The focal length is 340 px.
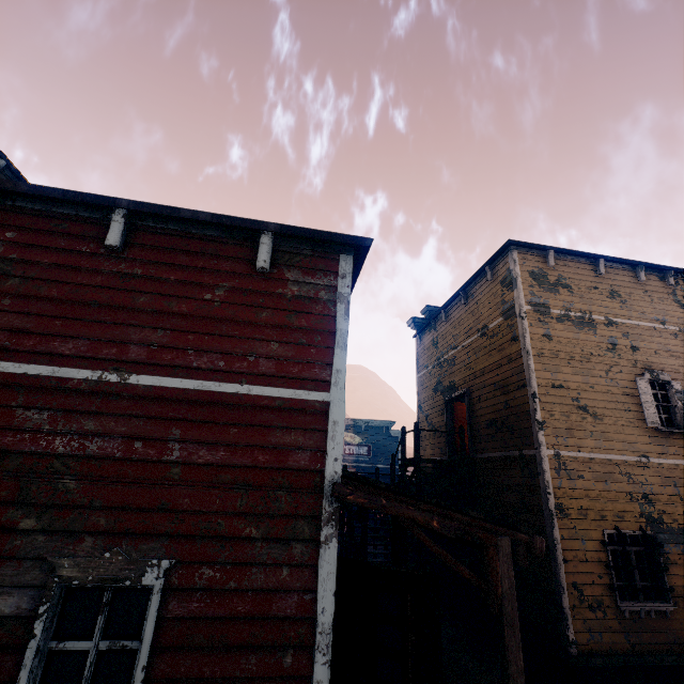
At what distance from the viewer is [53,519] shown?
3.15m

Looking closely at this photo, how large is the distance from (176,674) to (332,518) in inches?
69.8

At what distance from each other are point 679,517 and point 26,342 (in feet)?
43.9

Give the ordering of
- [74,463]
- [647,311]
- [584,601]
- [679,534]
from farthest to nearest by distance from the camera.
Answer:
[647,311] > [679,534] > [584,601] > [74,463]

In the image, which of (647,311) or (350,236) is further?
(647,311)

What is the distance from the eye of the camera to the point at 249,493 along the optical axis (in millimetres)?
3494

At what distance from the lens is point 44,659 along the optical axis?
287cm

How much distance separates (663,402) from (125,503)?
13.0m

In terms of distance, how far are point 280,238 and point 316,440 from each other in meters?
2.65

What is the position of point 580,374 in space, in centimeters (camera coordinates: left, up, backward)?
(-658, -90, -941)

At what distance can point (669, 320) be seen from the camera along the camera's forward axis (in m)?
10.7

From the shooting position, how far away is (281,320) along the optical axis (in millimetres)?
4211

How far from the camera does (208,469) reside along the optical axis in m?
3.52

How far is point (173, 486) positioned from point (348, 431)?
28434 mm

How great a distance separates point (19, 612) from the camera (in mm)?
2893

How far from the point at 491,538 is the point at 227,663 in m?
2.75

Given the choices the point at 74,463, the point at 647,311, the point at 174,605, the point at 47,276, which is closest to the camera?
the point at 174,605

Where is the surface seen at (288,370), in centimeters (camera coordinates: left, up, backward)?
(63, -33, -401)

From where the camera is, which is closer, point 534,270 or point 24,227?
point 24,227

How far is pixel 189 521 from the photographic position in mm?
3334

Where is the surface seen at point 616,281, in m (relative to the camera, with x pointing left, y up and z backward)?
(-8.72, 1.92, -10.88)

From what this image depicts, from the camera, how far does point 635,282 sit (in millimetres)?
10992
